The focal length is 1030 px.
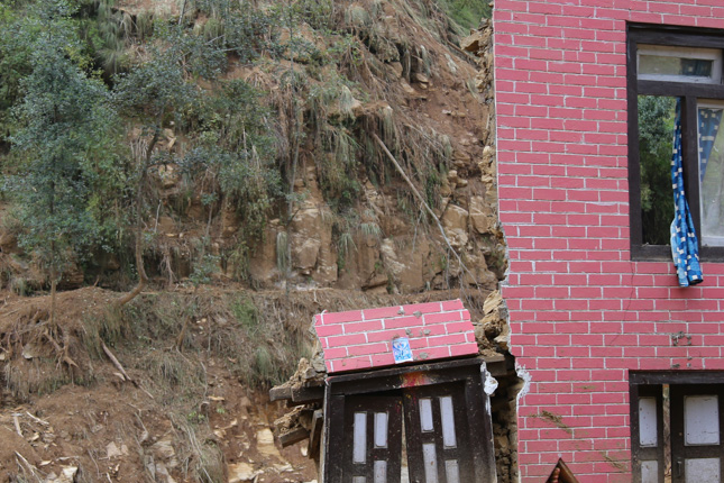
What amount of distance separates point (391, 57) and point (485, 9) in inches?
213

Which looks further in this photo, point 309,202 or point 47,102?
point 309,202

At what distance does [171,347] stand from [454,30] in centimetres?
1379

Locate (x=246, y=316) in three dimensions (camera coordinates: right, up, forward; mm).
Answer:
(-2335, -1505, 20613)

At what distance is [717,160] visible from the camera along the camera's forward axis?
320 inches

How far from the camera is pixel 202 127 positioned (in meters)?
21.6

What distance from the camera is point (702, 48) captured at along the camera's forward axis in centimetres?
801

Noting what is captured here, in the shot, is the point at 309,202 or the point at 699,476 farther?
the point at 309,202

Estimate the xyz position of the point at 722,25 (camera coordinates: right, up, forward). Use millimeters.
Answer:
(2624, 1578, 7887)

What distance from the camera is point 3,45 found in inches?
824

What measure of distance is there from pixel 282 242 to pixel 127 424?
5597 mm

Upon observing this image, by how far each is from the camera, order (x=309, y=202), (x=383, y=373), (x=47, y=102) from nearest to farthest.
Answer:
1. (x=383, y=373)
2. (x=47, y=102)
3. (x=309, y=202)

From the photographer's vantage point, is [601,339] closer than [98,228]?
Yes

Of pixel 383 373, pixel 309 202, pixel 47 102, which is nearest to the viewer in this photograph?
pixel 383 373

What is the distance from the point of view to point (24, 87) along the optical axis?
776 inches

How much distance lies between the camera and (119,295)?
65.7 ft

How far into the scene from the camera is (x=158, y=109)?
19.4 metres

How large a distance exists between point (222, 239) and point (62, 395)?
5248mm

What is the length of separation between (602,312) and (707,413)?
49.8 inches

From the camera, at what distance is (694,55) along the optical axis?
8.06 metres

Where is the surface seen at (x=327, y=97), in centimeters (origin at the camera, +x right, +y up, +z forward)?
(-80, 324, 2336)

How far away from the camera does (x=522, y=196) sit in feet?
24.2

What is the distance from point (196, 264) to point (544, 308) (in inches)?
561
